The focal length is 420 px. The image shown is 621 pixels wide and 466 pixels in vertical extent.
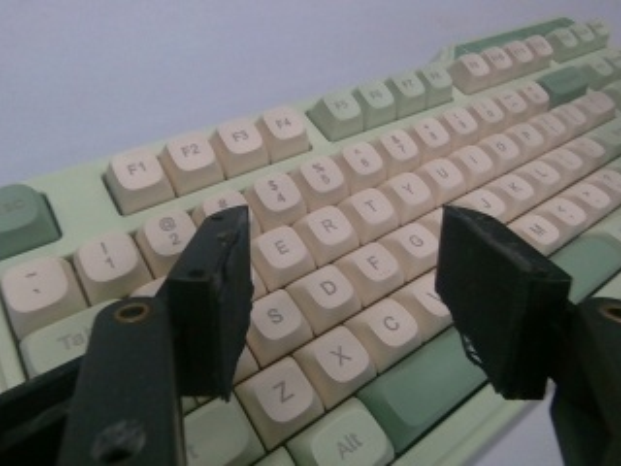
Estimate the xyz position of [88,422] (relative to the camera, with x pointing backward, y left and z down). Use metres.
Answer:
(-0.048, 0.026, 0.022)

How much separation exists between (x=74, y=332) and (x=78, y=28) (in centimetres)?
22.1

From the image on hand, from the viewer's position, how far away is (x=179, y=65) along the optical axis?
9.47 inches

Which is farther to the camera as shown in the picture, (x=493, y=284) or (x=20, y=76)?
(x=20, y=76)

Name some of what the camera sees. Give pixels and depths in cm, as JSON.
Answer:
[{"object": "letter keys", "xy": [348, 282], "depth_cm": 12.9}]

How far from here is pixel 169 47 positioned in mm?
250

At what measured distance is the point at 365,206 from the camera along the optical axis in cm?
14.9

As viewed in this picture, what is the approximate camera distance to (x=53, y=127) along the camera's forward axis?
0.195 m

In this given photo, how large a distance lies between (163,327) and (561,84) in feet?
0.776

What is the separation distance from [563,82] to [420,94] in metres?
0.091

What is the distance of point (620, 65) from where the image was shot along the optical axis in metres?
0.245

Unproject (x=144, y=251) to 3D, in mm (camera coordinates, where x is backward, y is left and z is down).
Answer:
(-125, 50, 6)

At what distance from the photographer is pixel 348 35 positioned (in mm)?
292

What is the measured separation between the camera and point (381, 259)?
0.450 feet

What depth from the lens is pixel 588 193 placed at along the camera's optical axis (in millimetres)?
175

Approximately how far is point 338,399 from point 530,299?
0.061 m

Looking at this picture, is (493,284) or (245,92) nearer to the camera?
(493,284)

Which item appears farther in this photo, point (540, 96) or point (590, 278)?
point (540, 96)
